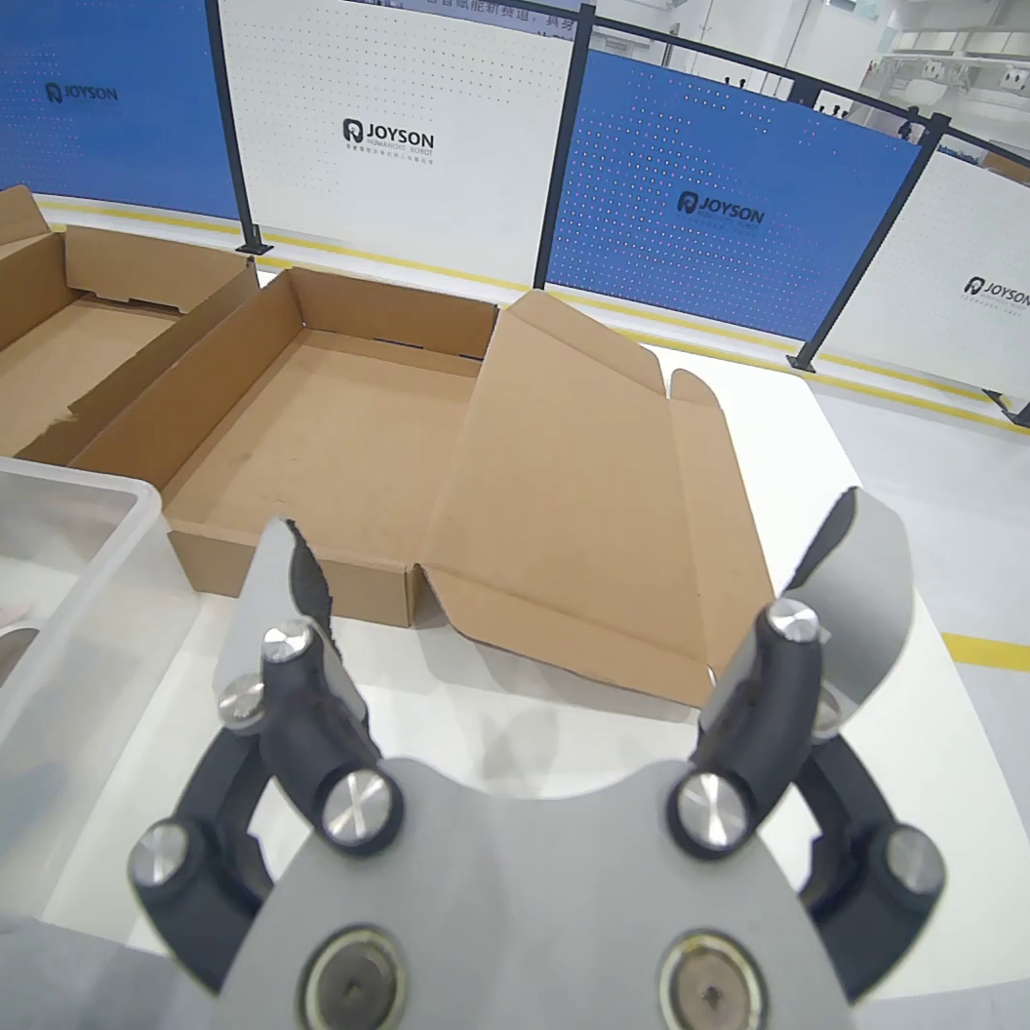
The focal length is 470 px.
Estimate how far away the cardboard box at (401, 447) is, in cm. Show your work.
Actual span ≈ 48.1 cm
Opposite edges: (146, 388), (754, 530)
Apparent span = √((754 - 146)² + (530 - 388)²) = 624 px
Distance from the camera = focal length · actual span / apparent span = 470 · 48.1 / 624 = 36.2 cm
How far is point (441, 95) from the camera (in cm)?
182.6
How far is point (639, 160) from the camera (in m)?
1.920
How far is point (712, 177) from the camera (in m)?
1.928
